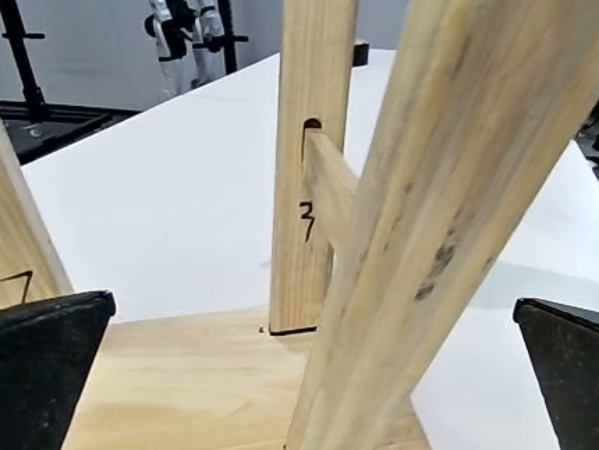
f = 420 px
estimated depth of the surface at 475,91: 8 centimetres
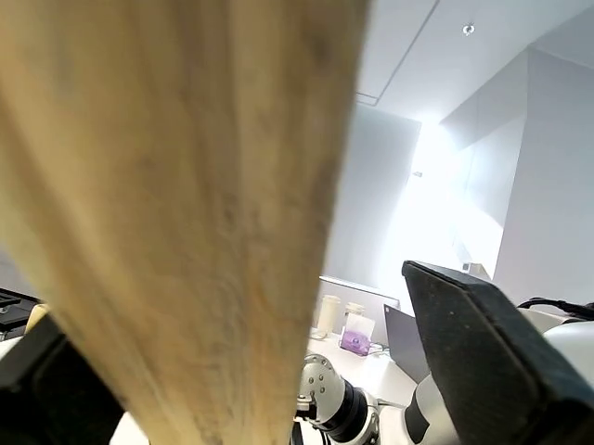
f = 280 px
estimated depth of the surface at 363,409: 34 centimetres
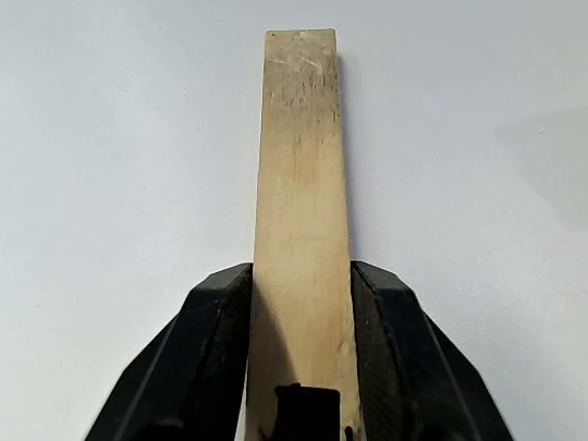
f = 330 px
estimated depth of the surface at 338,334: 8 centimetres
